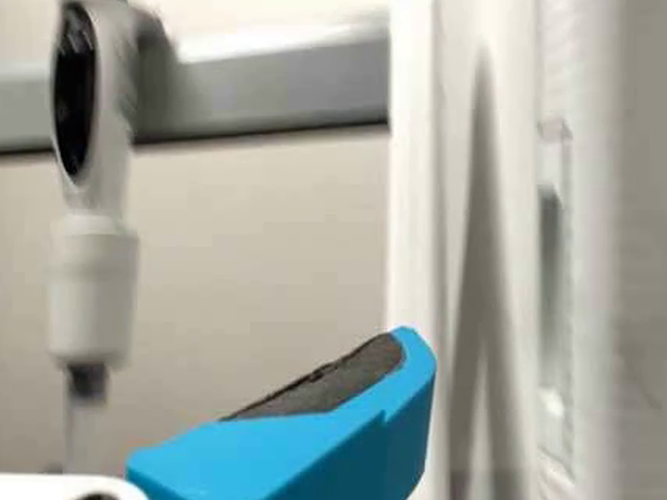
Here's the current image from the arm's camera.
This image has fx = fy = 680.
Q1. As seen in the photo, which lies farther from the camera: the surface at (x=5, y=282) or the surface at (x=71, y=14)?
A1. the surface at (x=5, y=282)

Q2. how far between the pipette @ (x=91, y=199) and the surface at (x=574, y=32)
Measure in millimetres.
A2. about 195 mm

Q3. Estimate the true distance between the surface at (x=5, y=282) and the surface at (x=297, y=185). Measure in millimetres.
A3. about 547 mm

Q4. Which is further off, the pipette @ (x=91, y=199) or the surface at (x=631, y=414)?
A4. the pipette @ (x=91, y=199)

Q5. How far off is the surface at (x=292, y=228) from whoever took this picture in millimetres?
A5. about 1018 mm

